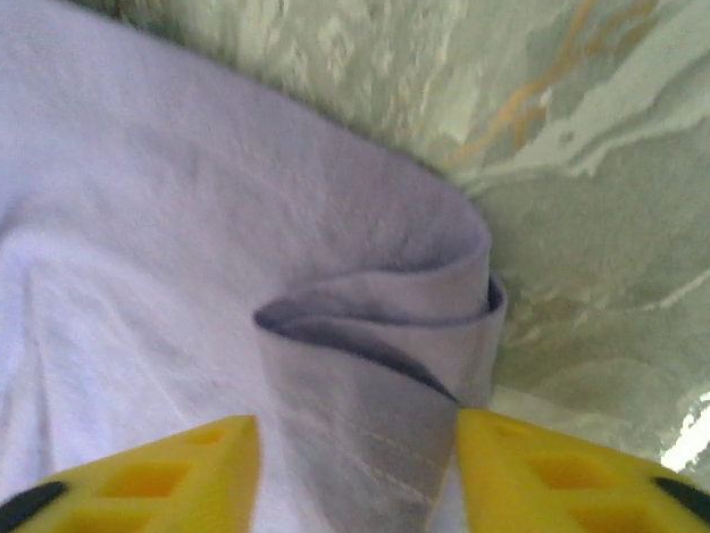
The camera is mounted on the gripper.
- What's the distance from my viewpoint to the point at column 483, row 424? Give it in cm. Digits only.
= 8.2
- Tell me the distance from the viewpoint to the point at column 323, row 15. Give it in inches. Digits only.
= 3.5
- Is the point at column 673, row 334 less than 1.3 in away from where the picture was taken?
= No
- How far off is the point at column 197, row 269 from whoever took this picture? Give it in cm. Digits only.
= 13.3
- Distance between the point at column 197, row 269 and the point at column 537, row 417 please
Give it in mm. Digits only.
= 100
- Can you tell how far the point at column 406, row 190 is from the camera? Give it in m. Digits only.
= 0.093
